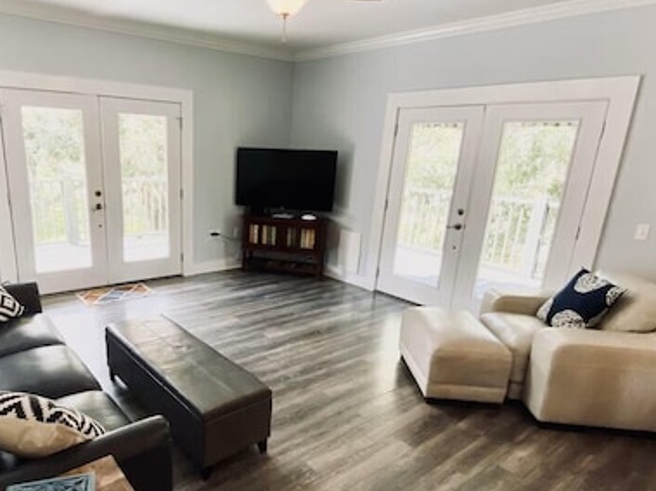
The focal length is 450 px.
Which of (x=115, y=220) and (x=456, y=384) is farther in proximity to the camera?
(x=115, y=220)

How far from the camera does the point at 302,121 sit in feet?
18.9

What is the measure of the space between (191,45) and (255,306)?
2.83m

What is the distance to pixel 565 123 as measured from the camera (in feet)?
12.7

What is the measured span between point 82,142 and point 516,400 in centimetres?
418

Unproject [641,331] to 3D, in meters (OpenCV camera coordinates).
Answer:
(1.76, 0.52, 2.99)

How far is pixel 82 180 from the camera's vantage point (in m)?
4.13

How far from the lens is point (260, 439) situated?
7.27 feet

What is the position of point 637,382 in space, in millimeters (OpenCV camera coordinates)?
(1631, 766, 2782)

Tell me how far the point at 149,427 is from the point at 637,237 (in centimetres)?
352

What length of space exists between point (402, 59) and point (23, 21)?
3462 mm

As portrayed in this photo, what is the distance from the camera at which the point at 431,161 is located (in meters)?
4.63

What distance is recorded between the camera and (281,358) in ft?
11.0

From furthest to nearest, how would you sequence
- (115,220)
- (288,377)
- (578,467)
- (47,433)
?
(115,220) → (288,377) → (578,467) → (47,433)

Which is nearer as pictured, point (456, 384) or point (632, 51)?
point (456, 384)

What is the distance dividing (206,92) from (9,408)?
4.40 metres

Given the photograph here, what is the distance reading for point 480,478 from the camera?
236 centimetres

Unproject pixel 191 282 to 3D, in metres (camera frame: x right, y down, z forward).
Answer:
(-1.59, 0.43, 4.94)

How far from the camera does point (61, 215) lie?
4090 millimetres

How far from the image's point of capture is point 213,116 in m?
5.09

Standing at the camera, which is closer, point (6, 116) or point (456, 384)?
point (456, 384)

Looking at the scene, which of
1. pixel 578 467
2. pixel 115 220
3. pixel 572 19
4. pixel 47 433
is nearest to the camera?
pixel 47 433

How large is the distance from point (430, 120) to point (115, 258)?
3.45 m
